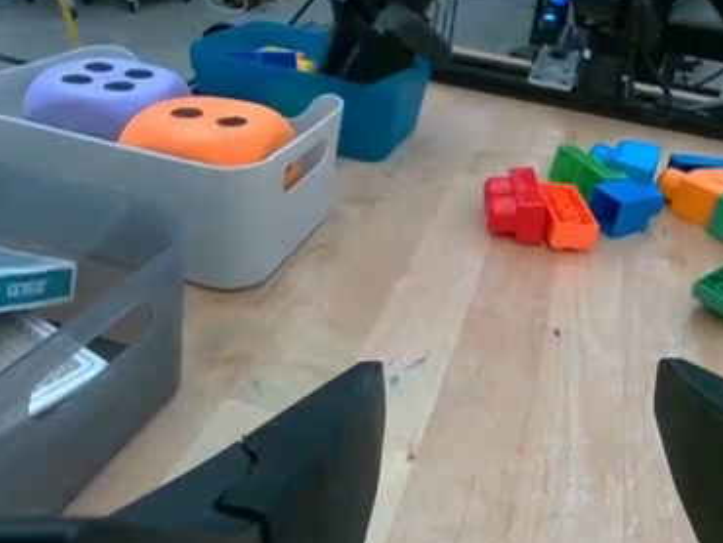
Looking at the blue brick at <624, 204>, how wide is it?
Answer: 5.4 centimetres
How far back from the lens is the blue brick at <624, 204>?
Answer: 47.2 centimetres
